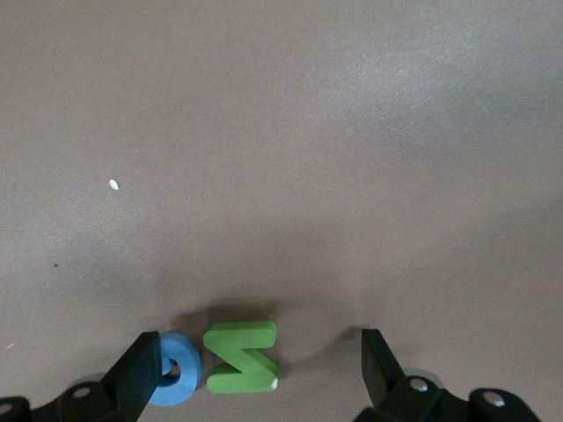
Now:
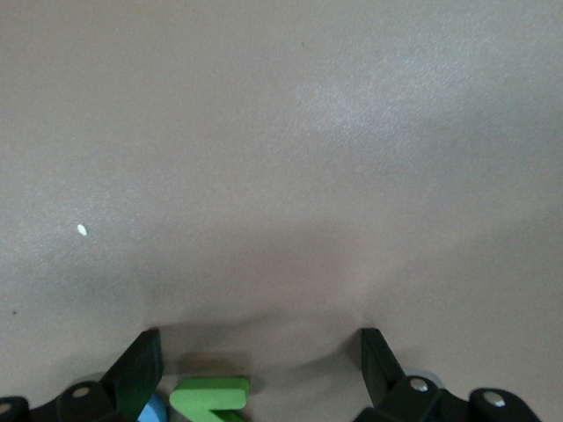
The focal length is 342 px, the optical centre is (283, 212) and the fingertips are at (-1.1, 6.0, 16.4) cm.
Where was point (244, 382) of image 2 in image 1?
[272, 324]
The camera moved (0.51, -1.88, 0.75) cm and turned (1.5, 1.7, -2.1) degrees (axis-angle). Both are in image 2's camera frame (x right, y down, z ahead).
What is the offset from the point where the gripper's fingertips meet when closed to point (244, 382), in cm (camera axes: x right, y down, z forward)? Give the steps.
Match in image 1: (272, 324)
Lens distortion: small
Without the rotation = (272, 324) rotated by (-1.5, -1.7, 2.1) degrees = (257, 334)
Parallax in y = 334 - 382 = -48 px
Pixels from centre = 334 - 212 = 122 px
Depth = (focal length * move down - pixels from centre * move ahead) / parallax = (342 * (-1.88) - 122 * 0.75) / (-48) = (-642.96 - 91.5) / (-48) = -734.46 / (-48) = 15.3 cm
Right of the camera = (x - centre x) * depth / focal length = (244 - 283) * 15.3 / 342 = -1.7 cm
Down from the camera = (y - centre y) * depth / focal length = (382 - 212) * 15.3 / 342 = 7.6 cm
From the fingertips = (right, down, depth) - fingertips = (-1.7, 7.6, 15.3) - (-1.1, 6.0, 16.4) = (-0.6, 1.6, -1.1) cm
Would the fingertips close on that exact spot? maybe
